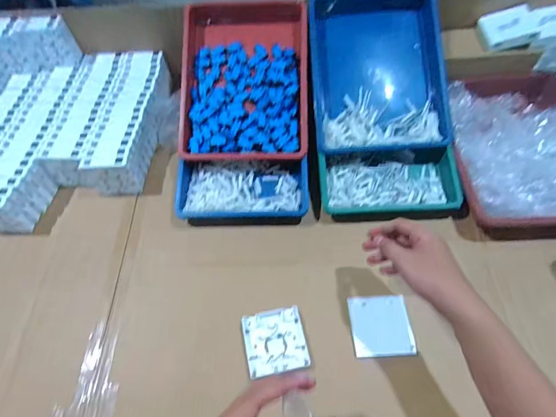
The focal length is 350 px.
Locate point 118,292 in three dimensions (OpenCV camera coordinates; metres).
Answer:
(-0.270, 0.142, 0.582)

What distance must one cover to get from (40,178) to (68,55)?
0.926ft

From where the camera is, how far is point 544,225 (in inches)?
23.11

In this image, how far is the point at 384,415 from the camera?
468 mm

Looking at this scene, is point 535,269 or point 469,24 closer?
point 535,269

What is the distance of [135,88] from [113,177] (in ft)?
0.67

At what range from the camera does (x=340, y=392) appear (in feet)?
1.58

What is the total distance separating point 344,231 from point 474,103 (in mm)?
380

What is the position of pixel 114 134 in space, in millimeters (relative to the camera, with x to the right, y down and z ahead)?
(-310, -139, 659)

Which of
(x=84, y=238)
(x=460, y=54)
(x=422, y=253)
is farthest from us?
(x=460, y=54)

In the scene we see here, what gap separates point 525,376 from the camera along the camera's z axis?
1.169 ft

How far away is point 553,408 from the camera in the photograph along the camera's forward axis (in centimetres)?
33.5

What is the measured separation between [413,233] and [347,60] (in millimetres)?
406

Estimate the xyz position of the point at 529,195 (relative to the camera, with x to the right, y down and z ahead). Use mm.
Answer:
(413, -20, 591)

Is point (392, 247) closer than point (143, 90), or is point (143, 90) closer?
point (392, 247)

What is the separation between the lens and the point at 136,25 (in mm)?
755

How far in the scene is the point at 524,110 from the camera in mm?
712

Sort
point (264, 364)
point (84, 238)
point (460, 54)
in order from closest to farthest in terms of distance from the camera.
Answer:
point (264, 364) < point (84, 238) < point (460, 54)

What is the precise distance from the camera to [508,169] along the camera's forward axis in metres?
0.61

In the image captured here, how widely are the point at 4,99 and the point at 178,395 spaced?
0.69 meters

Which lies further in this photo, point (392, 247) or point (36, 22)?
point (36, 22)

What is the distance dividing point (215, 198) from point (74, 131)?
30.7 centimetres

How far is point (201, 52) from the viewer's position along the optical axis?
0.70 meters
